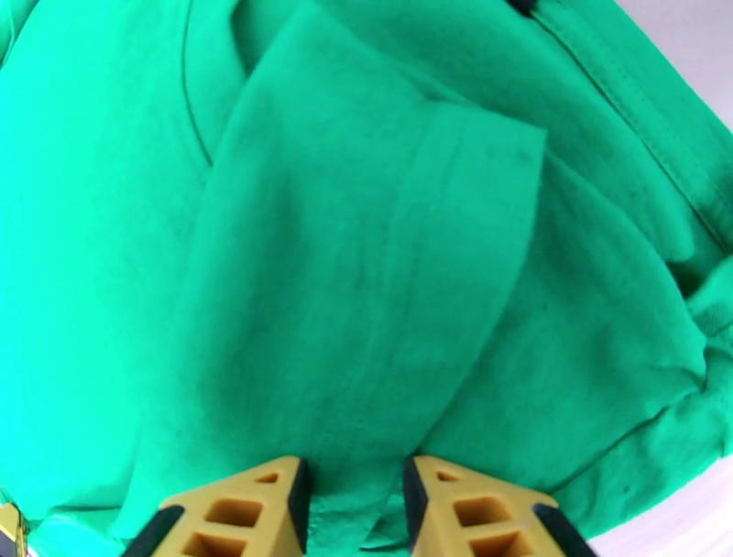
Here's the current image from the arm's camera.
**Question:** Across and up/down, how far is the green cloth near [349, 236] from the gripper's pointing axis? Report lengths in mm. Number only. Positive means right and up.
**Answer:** [-6, 56]

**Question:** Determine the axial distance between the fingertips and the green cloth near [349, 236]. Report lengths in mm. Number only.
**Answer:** 20

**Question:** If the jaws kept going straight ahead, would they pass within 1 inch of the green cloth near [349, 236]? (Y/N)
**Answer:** N.

